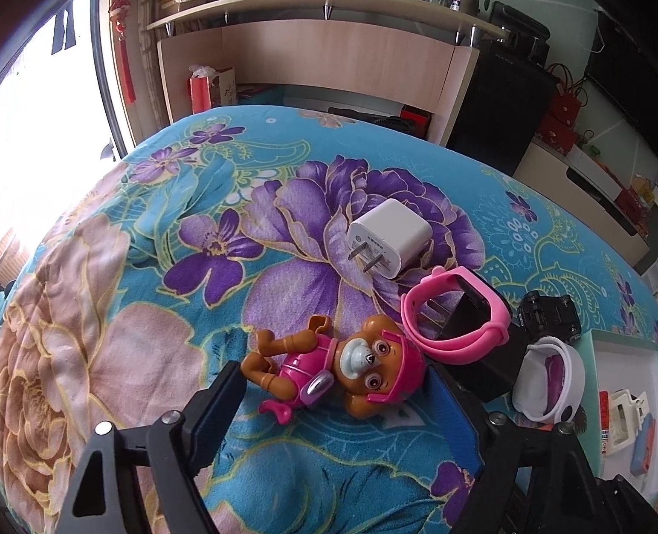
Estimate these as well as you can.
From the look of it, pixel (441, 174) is 25.0cm from the camera.
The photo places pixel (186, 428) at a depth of 6.0cm.
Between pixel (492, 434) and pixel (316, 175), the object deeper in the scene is pixel (316, 175).
